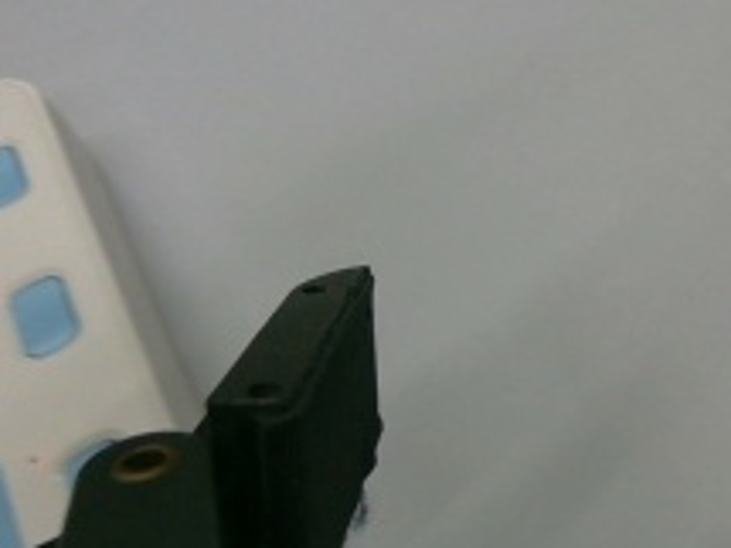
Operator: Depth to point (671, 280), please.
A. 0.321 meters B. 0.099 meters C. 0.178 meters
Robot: C
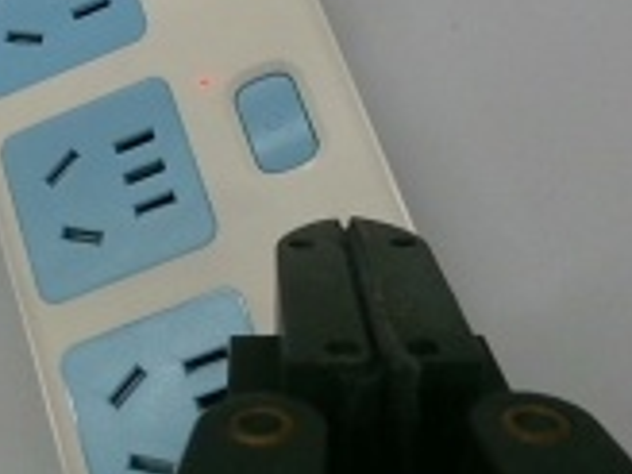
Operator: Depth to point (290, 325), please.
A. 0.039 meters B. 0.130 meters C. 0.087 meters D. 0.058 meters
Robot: C
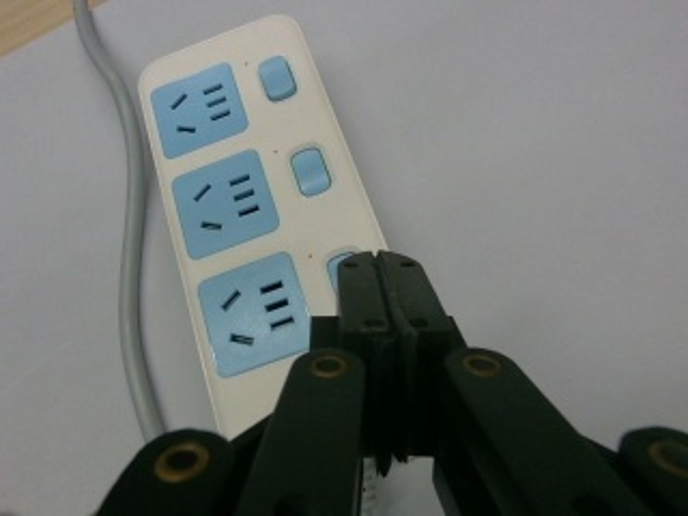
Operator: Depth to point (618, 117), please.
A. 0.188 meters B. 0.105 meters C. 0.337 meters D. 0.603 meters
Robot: A
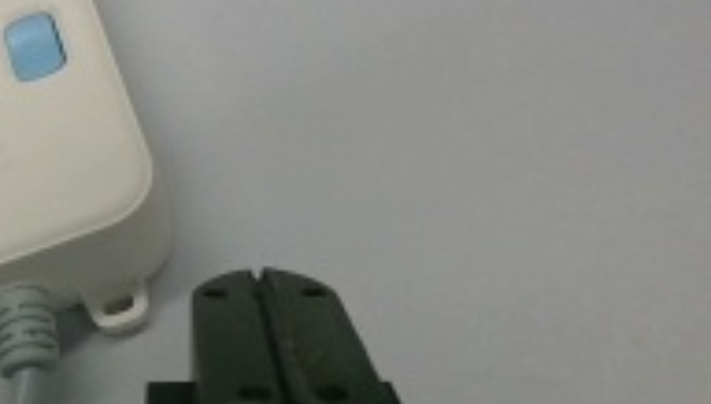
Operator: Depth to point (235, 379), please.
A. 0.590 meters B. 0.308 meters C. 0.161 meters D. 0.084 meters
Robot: D
